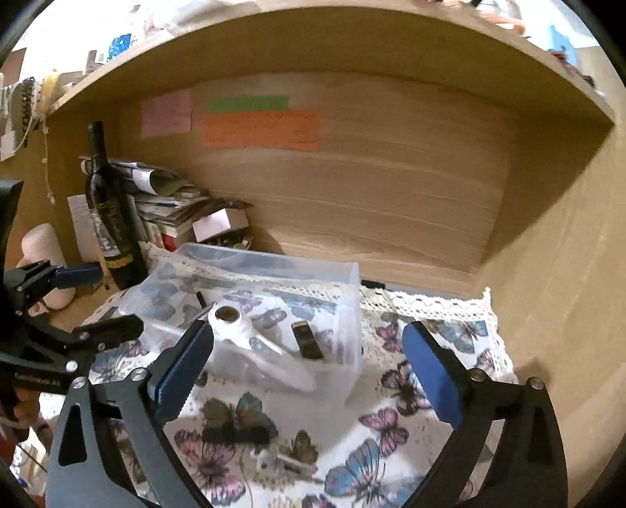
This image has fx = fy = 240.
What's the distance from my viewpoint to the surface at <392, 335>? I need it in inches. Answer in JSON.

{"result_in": 11.8}

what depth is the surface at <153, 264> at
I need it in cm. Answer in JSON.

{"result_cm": 38.2}

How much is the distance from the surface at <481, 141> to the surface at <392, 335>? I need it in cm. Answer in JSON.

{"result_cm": 31.9}

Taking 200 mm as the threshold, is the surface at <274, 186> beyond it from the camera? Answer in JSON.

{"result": true}

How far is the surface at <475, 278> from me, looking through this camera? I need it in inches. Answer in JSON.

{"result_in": 14.3}

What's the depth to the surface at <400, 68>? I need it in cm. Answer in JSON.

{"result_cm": 21.0}

